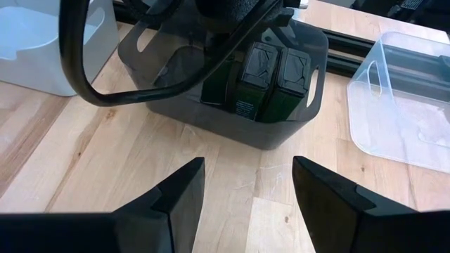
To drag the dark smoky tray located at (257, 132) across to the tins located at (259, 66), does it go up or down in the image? up
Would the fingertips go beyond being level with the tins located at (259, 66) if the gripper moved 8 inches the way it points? yes
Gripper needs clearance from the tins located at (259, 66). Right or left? left
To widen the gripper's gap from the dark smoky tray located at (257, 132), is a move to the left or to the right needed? left
